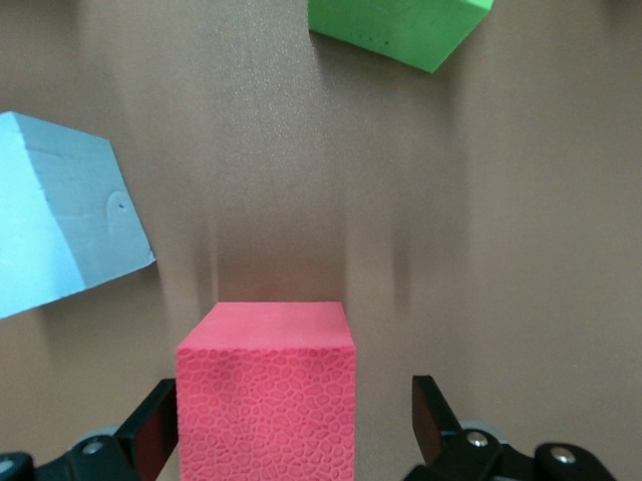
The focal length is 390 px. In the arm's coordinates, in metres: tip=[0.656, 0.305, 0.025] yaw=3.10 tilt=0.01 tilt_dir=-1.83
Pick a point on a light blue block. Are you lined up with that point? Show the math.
Light blue block: at (72, 234)
Going straight down, the gripper lands at: (297, 383)
Gap right in the picture: about -0.074 m
Gap up in the picture: about 0.067 m
Picture right, in the arm's axes = (cos(yaw), sin(yaw)) = (cos(3.10), sin(3.10)) = (-0.999, 0.042)
Picture up, in the arm's axes = (-sin(yaw), cos(yaw)) = (-0.042, -0.999)
Move = gap right * picture right + gap up * picture up = -0.074 * (-0.999, 0.042) + 0.067 * (-0.042, -0.999) = (0.071, -0.070) m
Target = tip + move = (0.656, 0.305) + (0.071, -0.070) = (0.727, 0.235) m
Distance to move = sqrt(0.071^2 + (-0.070)^2) = 0.100 m
Lined up (within 0.02 m)? 0.100 >= 0.02, so no
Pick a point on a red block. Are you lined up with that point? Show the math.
Red block: at (266, 368)
Going straight down, the gripper lands at: (297, 383)
Gap right in the picture: about -0.008 m
Gap up in the picture: about 0.023 m
Picture right, in the arm's axes = (cos(yaw), sin(yaw)) = (cos(3.10), sin(3.10)) = (-0.999, 0.042)
Picture up, in the arm's axes = (-sin(yaw), cos(yaw)) = (-0.042, -0.999)
Move = gap right * picture right + gap up * picture up = -0.008 * (-0.999, 0.042) + 0.023 * (-0.042, -0.999) = (0.007, -0.023) m
Target = tip + move = (0.656, 0.305) + (0.007, -0.023) = (0.663, 0.282) m
Distance to move = sqrt(0.007^2 + (-0.023)^2) = 0.024 m
Lined up (within 0.02 m)? 0.024 >= 0.02, so no
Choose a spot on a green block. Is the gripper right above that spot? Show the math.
Green block: at (417, 32)
Going straight down, the gripper lands at: (297, 383)
Gap right in the picture: about 0.050 m
Gap up in the picture: about 0.141 m
Picture right, in the arm's axes = (cos(yaw), sin(yaw)) = (cos(3.10), sin(3.10)) = (-0.999, 0.042)
Picture up, in the arm's axes = (-sin(yaw), cos(yaw)) = (-0.042, -0.999)
Move = gap right * picture right + gap up * picture up = 0.050 * (-0.999, 0.042) + 0.141 * (-0.042, -0.999) = (-0.056, -0.139) m
Target = tip + move = (0.656, 0.305) + (-0.056, -0.139) = (0.600, 0.166) m
Distance to move = sqrt((-0.056)^2 + (-0.139)^2) = 0.150 m
Lined up (within 0.02 m)? 0.150 >= 0.02, so no
